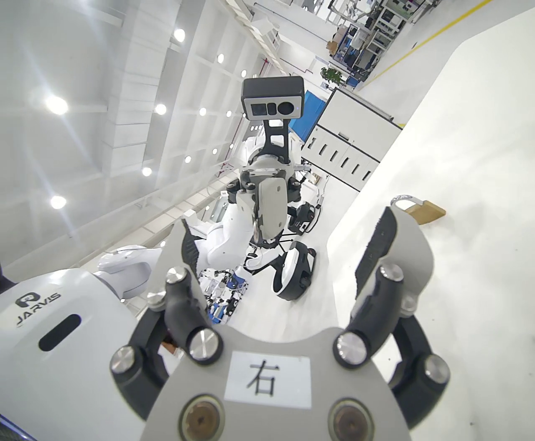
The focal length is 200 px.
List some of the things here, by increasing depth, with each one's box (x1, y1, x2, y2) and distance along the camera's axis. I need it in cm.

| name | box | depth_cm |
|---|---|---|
| brass padlock | [390, 195, 446, 225] | 27.3 |
| white metal cabinet | [302, 89, 401, 191] | 216.6 |
| blue panel | [289, 91, 326, 141] | 240.8 |
| ceiling light | [173, 29, 185, 43] | 327.7 |
| ceiling light | [155, 104, 166, 115] | 383.1 |
| cardboard box | [333, 26, 348, 44] | 479.8 |
| cardboard box | [326, 41, 338, 56] | 499.8 |
| green potted plant | [321, 68, 342, 85] | 557.4 |

